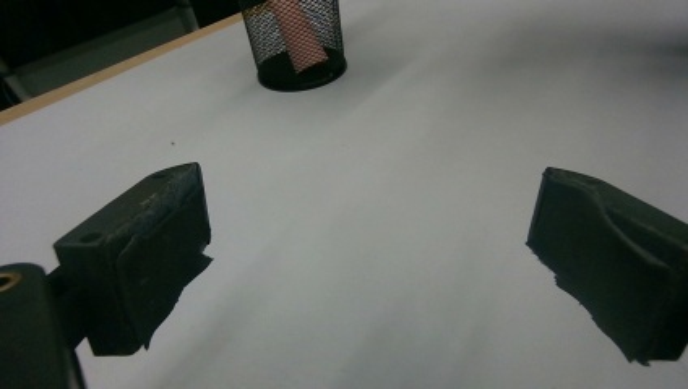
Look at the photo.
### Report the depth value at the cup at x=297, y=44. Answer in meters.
I'd say 0.284 meters.

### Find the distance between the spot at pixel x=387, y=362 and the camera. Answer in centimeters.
That's 13.1 centimeters.

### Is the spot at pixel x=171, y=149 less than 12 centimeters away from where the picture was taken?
No

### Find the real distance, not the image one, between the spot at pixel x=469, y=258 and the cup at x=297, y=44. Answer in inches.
Approximately 8.5 inches.

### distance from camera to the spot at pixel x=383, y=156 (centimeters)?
I'd estimate 22.6 centimeters.

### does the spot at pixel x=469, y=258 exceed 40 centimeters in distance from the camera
No

